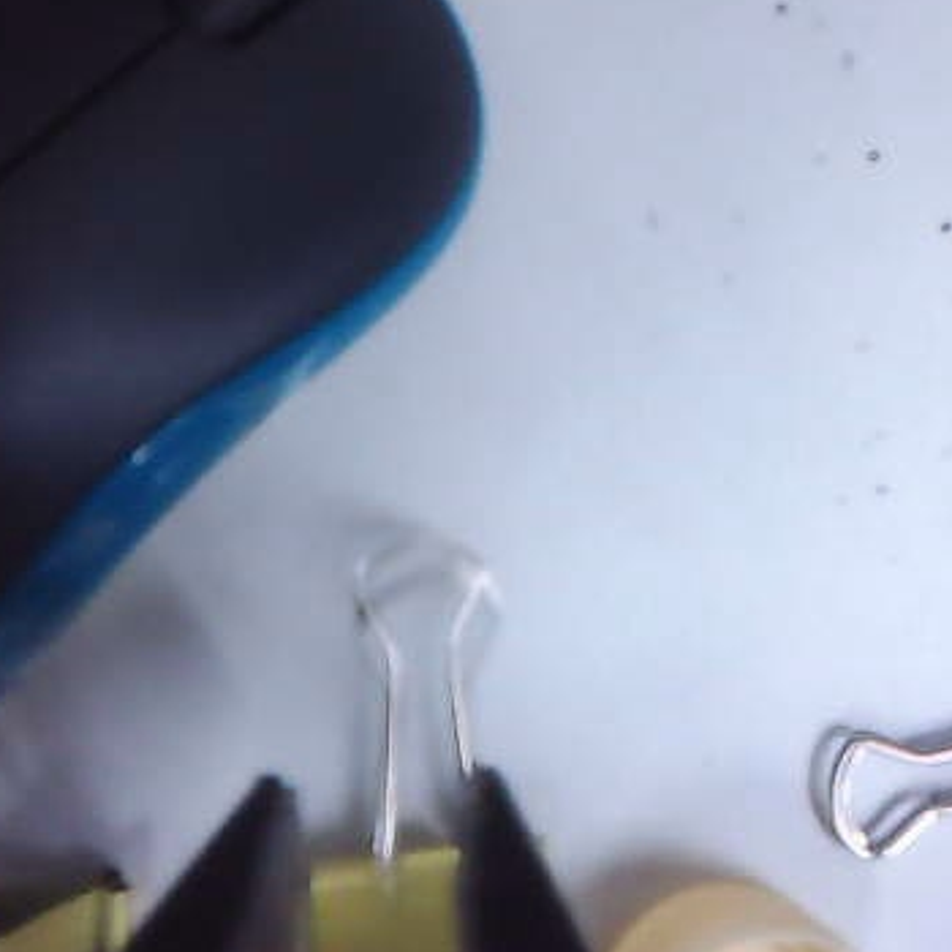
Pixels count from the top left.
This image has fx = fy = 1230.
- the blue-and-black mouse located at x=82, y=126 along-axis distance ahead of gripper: 1.0in
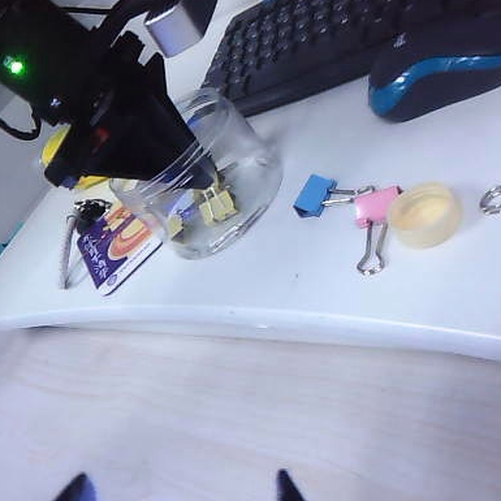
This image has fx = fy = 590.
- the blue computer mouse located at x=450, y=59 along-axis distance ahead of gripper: 10.3in
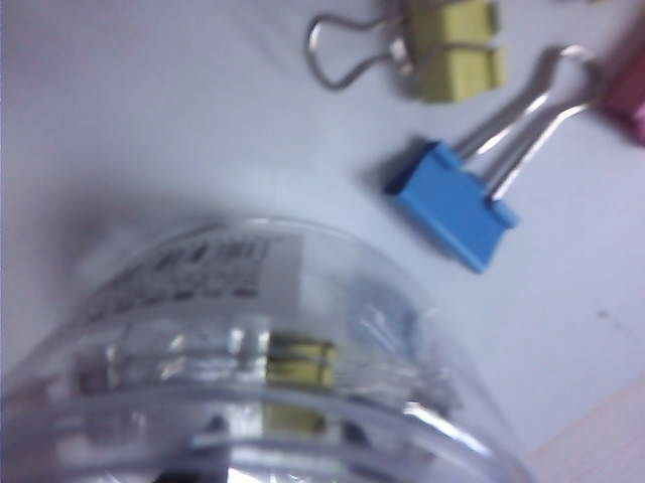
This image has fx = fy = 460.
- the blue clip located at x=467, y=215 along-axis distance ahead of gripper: 0.9in
